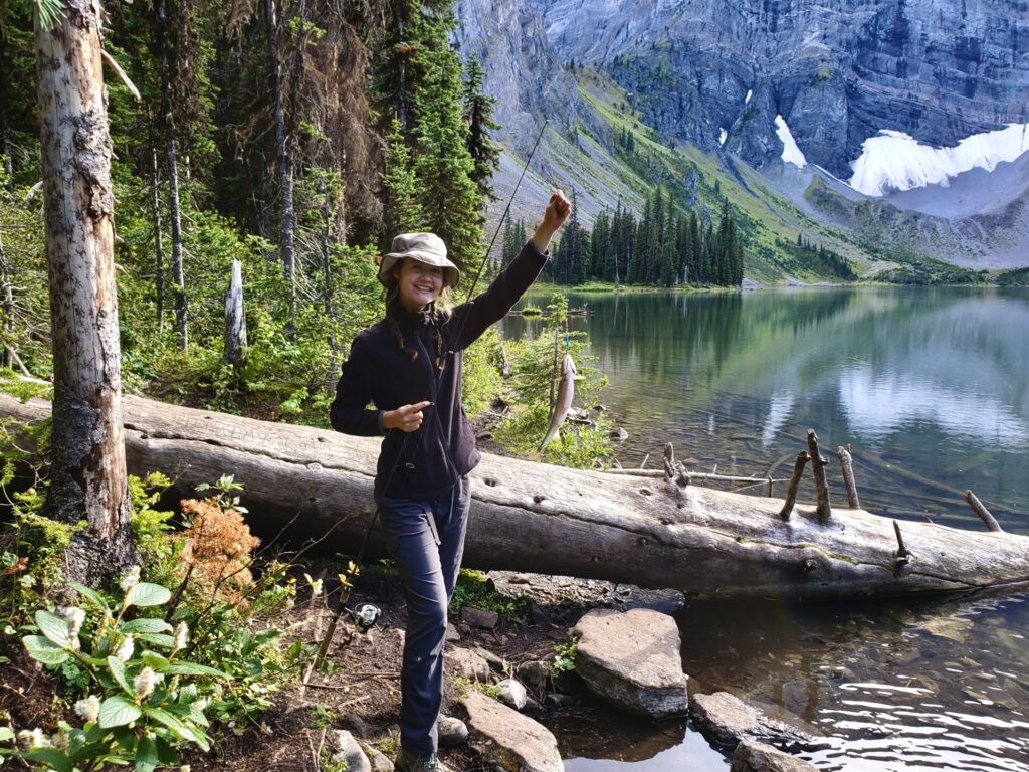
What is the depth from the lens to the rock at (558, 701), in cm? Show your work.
Edges: (544, 696), (572, 703)
True size across the view ≈ 23.3 cm
Size in the image = √((572 - 544)² + (703 - 696)²) = 29 px
Focal length ≈ 690 px
Distance = focal length × true size / size in the image = 690 × 23.3 / 29 = 554.4 cm
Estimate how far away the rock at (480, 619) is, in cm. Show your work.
Edges: (460, 614), (498, 621)
True size across the view ≈ 35.6 cm
Size in the image = √((498 - 460)² + (621 - 614)²) = 39 px
Distance = focal length × true size / size in the image = 690 × 35.6 / 39 = 629.8 cm
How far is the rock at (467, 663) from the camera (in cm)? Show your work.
Edges: (445, 653), (490, 673)
True size across the view ≈ 38.2 cm
Size in the image = √((490 - 445)² + (673 - 653)²) = 49 px
Distance = focal length × true size / size in the image = 690 × 38.2 / 49 = 537.9 cm
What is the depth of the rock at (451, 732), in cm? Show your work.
Edges: (443, 713), (444, 746)
True size across the view ≈ 20.8 cm
Size in the image = √((444 - 443)² + (746 - 713)²) = 33 px
Distance = focal length × true size / size in the image = 690 × 20.8 / 33 = 434.9 cm
